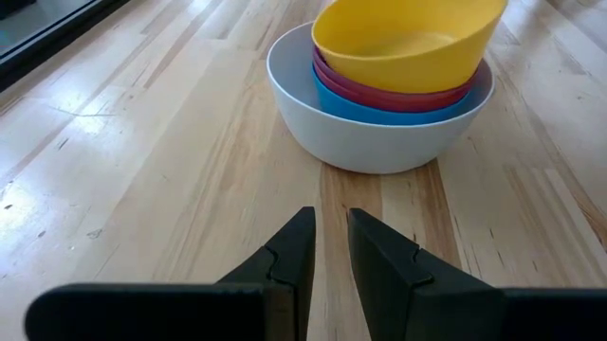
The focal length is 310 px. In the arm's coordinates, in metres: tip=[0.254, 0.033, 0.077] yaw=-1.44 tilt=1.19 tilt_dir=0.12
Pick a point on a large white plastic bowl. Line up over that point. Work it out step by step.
Large white plastic bowl: pixel (369, 137)
Spot straight below the gripper: (325, 316)
Error right in the image ≈ 0.027 m
Error up in the image ≈ 0.079 m
Image right, in the arm's axes = (cos(yaw), sin(yaw)) = (cos(-1.44), sin(-1.44)) = (0.130, -0.991)
Image up, in the arm's axes = (-sin(yaw), cos(yaw)) = (0.991, 0.130)
Move = error right × image right + error up × image up = 0.027 × (0.130, -0.991) + 0.079 × (0.991, 0.130) = (0.082, -0.016) m
Goal = tip + move = (0.254, 0.033) + (0.082, -0.016) = (0.336, 0.017) m
Length of the move = √(0.082² + (-0.016)²) = 0.084 m
Lined up to begin with (within 0.02 m)? 0.084 ≥ 0.02, so no
